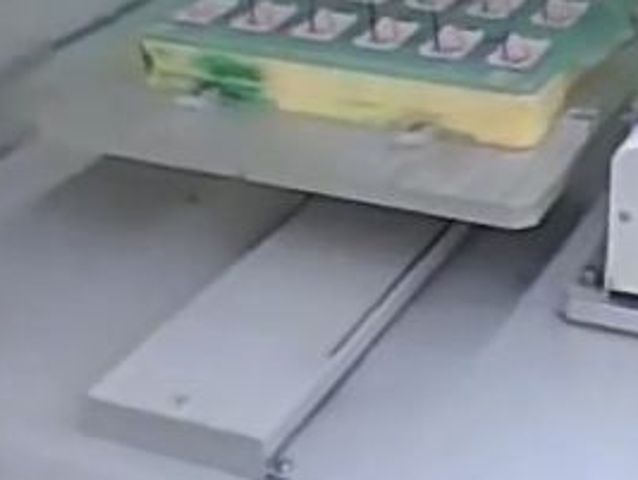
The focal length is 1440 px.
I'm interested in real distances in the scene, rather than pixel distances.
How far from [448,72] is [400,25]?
0.154 feet

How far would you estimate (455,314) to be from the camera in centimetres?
62.8

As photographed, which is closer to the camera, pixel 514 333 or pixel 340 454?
pixel 340 454

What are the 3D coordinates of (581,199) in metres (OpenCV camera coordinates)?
(0.122, -0.019, 0.665)

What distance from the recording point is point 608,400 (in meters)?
0.579

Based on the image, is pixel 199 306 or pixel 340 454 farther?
pixel 199 306

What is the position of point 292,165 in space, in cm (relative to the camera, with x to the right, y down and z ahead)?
(-1.1, -3.2, 62.0)

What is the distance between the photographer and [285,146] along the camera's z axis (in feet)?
2.108

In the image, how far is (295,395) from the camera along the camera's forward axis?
54.7 centimetres

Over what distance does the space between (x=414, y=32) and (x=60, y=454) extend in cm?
24.2

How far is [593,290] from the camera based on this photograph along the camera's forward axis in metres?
0.606

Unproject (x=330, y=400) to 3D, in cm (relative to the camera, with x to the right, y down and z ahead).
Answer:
(0.5, 6.3, 57.3)

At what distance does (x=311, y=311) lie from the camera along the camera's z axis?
587 mm

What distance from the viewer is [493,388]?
1.917ft

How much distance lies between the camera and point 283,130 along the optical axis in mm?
655

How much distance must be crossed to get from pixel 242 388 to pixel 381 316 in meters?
0.075

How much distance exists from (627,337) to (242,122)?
19.7cm

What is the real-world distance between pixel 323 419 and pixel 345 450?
0.067 ft

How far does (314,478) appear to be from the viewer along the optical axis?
21.10 inches

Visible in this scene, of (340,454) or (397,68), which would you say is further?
(397,68)

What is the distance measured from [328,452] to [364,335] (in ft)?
0.184
